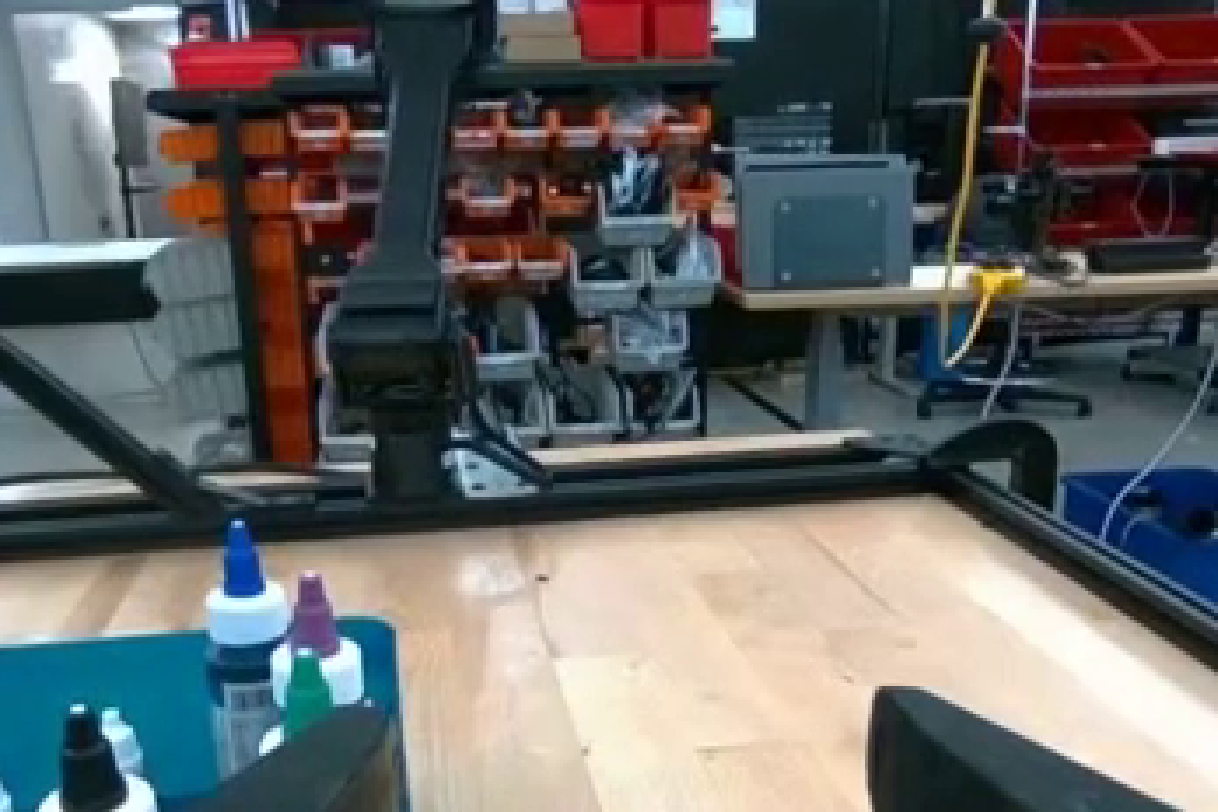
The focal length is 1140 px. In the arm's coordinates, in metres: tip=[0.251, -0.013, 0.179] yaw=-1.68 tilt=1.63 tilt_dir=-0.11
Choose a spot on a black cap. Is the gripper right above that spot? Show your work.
Black cap: pixel (92, 792)
Spot straight below the gripper: below the image
Gap right in the image ≈ -0.116 m
Gap up in the image ≈ 0.135 m
Image right, in the arm's axes = (cos(yaw), sin(yaw)) = (cos(-1.68), sin(-1.68)) = (-0.109, -0.994)
Image up, in the arm's axes = (-sin(yaw), cos(yaw)) = (0.994, -0.109)
Move = gap right × image right + gap up × image up = -0.116 × (-0.109, -0.994) + 0.135 × (0.994, -0.109) = (0.147, 0.101) m
Target = tip + move = (0.251, -0.013) + (0.147, 0.101) = (0.398, 0.088) m
Distance to move = √(0.147² + 0.101²) = 0.178 m
Lined up (within 0.02 m)? 0.178 ≥ 0.02, so no
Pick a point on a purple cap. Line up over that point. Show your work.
Purple cap: pixel (309, 614)
Spot straight below the gripper: below the image
Gap right in the image ≈ -0.079 m
Gap up in the image ≈ 0.219 m
Image right, in the arm's axes = (cos(yaw), sin(yaw)) = (cos(-1.68), sin(-1.68)) = (-0.109, -0.994)
Image up, in the arm's axes = (-sin(yaw), cos(yaw)) = (0.994, -0.109)
Move = gap right × image right + gap up × image up = -0.079 × (-0.109, -0.994) + 0.219 × (0.994, -0.109) = (0.226, 0.055) m
Target = tip + move = (0.251, -0.013) + (0.226, 0.055) = (0.477, 0.042) m
Distance to move = √(0.226² + 0.055²) = 0.233 m
Lined up already (within 0.02 m)? 0.233 ≥ 0.02, so no
